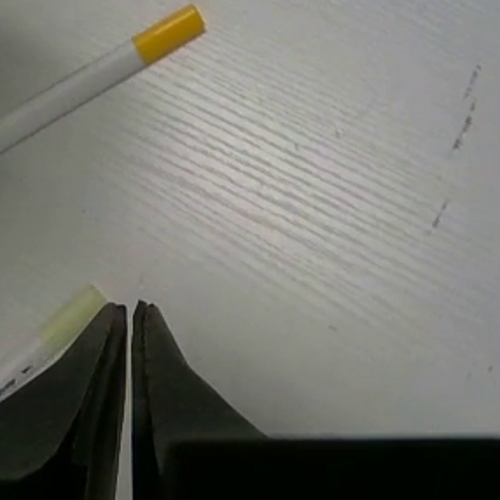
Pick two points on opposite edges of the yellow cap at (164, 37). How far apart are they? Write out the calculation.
Actual span ≈ 3.1 cm
Endpoints: (138, 53), (201, 16)
Apparent span = √((201 - 138)² + (53 - 16)²) = 73 px
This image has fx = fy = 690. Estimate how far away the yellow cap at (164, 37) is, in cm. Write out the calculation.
Depth = focal length × actual span / apparent span = 690 × 3.1 / 73 = 29.3 cm
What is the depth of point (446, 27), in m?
0.278
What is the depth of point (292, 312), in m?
0.280
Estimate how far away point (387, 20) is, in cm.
28.1
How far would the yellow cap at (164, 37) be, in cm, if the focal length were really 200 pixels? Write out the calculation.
Depth = focal length × actual span / apparent span = 200 × 3.1 / 73 = 8.5 cm
